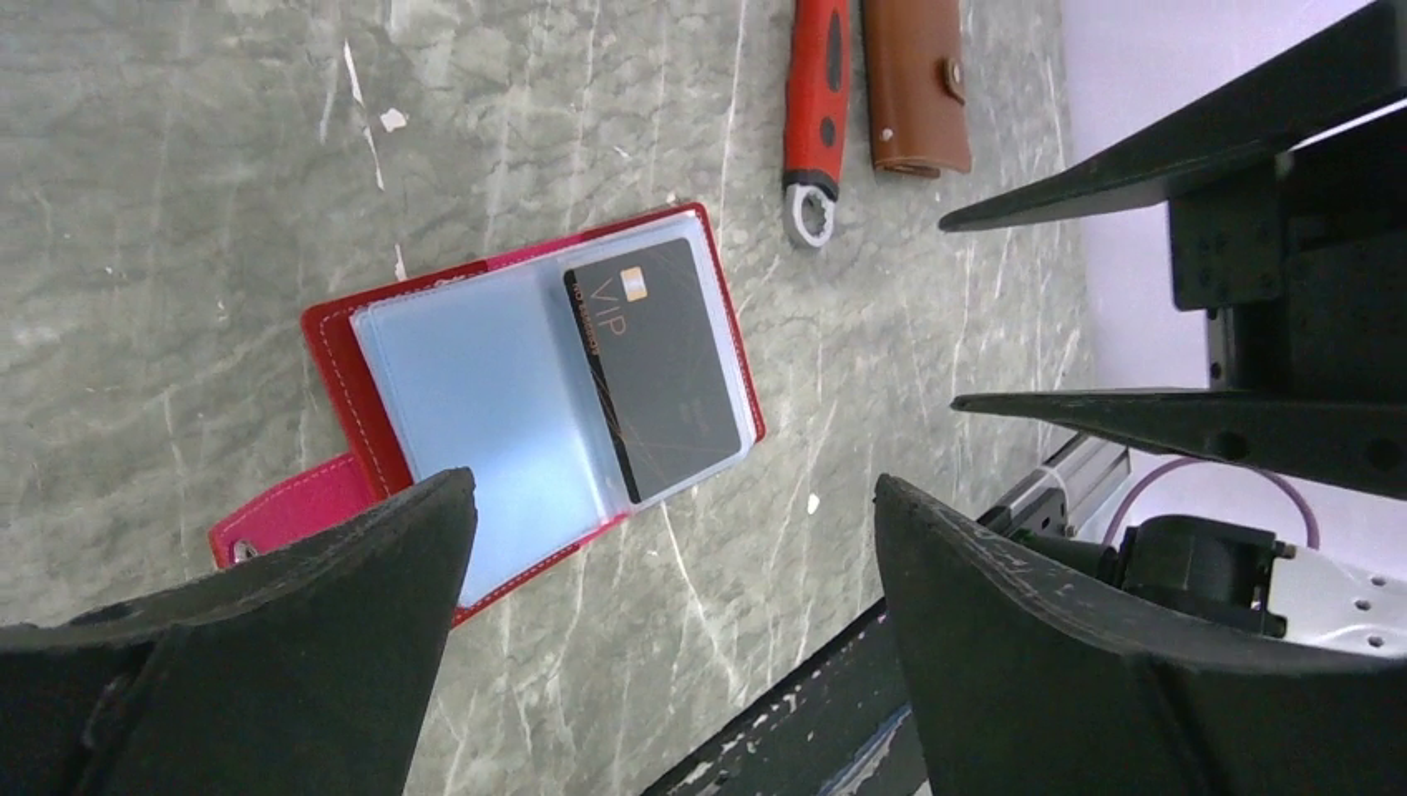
Prompt: In a Ken Burns effect going from the dark credit card located at <637, 291> to the brown wallet, does the view drift left or right?
Response: right

Prompt: To widen the gap between the dark credit card located at <637, 291> and the brown wallet, which way in the picture should the dark credit card located at <637, 291> be slid, left or right?
Response: left

Prompt: With y measured upward from the image's bottom edge, which of the brown wallet or the dark credit card located at <637, 291> comes first when sorting by y ascending?
Response: the dark credit card

Prompt: Cutting away the image from the bottom up, is the brown wallet gone before the dark credit card located at <637, 291>?
Response: no

Prompt: If the camera were focused on the brown wallet, would switching to the dark credit card located at <637, 291> mean focusing nearer?
Response: yes

Prompt: Which of the dark credit card located at <637, 291> or the brown wallet would a ball rolled straight from the camera at constant speed take longer to hit, if aimed at each in turn?
Response: the brown wallet

